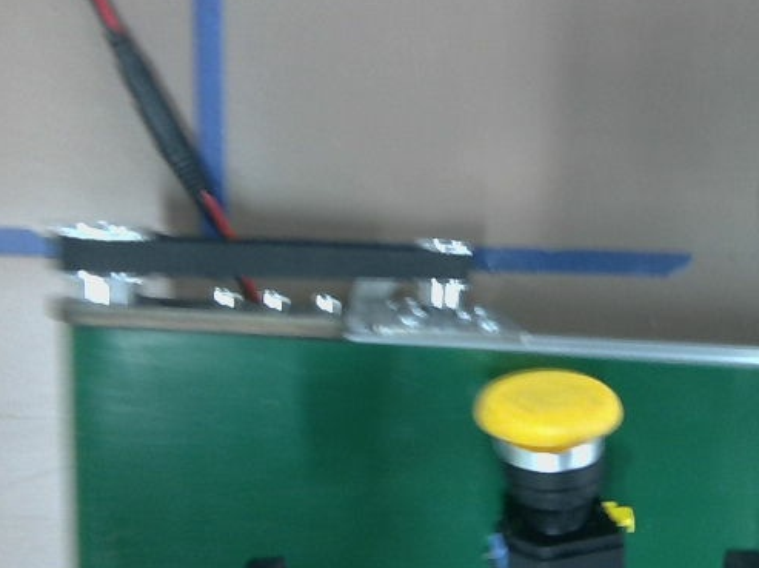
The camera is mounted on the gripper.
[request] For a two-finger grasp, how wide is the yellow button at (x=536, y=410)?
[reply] 24 mm
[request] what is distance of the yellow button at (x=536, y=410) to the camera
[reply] 209 mm
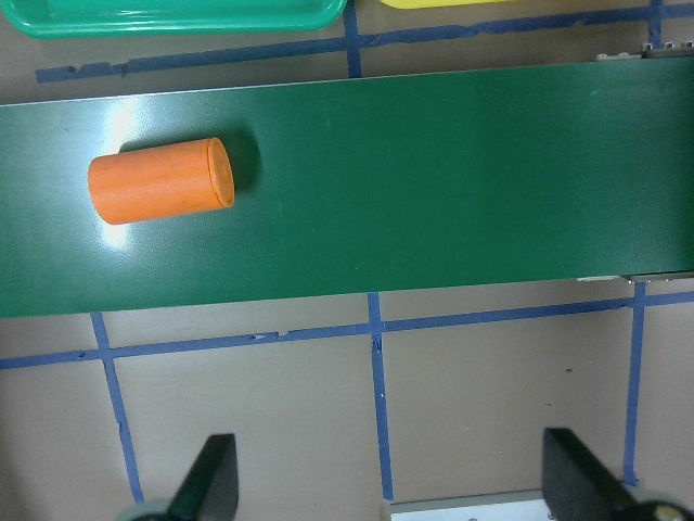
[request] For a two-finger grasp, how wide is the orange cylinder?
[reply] 45 mm
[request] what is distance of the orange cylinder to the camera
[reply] 319 mm
